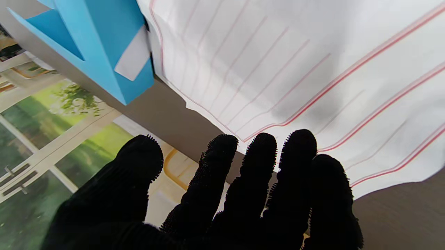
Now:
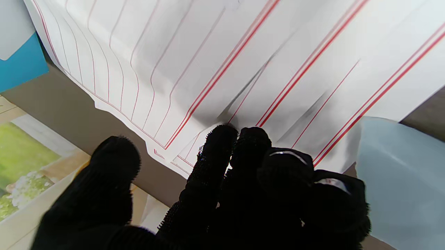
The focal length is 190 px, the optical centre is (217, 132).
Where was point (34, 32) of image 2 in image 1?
[150, 56]
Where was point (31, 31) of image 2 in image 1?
[148, 55]
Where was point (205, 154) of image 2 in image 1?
on the gripper
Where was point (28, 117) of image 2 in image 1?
[127, 116]
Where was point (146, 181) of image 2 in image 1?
hidden
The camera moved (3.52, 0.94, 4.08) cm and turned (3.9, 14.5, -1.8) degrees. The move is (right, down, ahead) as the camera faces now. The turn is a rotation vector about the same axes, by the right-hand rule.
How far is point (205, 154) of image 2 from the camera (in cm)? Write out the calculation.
Same point in image 1: it moves with the camera, so can't triangulate
Depth ≈ 10.5 cm
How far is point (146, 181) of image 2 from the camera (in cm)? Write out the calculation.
Same point in image 1: hidden, so can't triangulate
Depth ≈ 32.4 cm
